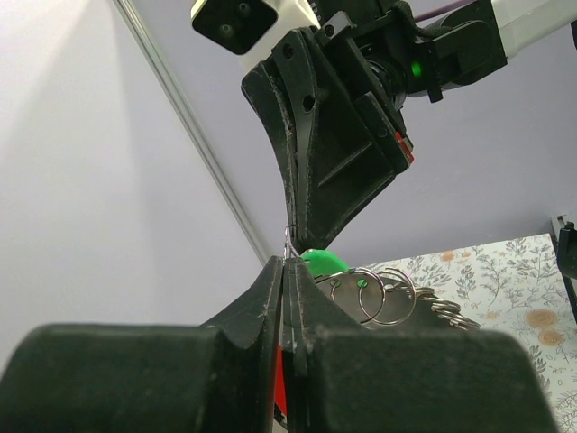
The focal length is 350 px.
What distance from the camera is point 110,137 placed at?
776 millimetres

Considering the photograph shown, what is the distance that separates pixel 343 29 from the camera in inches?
7.50

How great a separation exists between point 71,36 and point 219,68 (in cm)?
32.2

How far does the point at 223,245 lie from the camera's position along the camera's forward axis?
0.981 m

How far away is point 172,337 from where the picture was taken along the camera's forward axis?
0.033 meters

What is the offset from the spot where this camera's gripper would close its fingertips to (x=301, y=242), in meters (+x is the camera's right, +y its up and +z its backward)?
(0.009, 0.009, -0.012)

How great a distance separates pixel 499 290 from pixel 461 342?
673 millimetres

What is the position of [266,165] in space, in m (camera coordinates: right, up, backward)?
(-0.065, 0.150, -0.948)

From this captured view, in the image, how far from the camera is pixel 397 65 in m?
0.275

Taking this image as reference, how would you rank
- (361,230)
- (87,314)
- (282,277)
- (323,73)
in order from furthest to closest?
(361,230) → (87,314) → (323,73) → (282,277)

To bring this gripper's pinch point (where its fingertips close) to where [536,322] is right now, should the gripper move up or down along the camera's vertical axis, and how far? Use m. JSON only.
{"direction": "down", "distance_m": 0.130}

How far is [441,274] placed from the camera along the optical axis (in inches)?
28.19

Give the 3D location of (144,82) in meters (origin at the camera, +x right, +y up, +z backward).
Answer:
(-0.372, 0.354, -0.887)

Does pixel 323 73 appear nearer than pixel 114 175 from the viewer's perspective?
Yes

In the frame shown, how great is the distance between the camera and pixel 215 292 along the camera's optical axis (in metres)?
0.919

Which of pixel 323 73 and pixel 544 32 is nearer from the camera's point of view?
pixel 323 73

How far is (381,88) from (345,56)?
28mm

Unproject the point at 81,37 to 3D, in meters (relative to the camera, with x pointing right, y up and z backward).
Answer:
(-0.468, 0.411, -0.774)

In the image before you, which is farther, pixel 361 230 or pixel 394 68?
pixel 361 230

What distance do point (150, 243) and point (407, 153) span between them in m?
0.718

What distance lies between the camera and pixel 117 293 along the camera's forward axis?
711 mm

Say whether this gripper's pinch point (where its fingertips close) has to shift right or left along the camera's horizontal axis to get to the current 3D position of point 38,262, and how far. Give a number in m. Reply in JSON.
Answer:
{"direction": "left", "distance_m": 0.441}

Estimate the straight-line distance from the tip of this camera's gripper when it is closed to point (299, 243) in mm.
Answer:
18

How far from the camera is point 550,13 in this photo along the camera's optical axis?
28.8 centimetres

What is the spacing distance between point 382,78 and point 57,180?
66.8 cm

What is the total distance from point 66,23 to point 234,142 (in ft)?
1.462

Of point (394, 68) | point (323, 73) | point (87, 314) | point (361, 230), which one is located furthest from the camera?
point (361, 230)
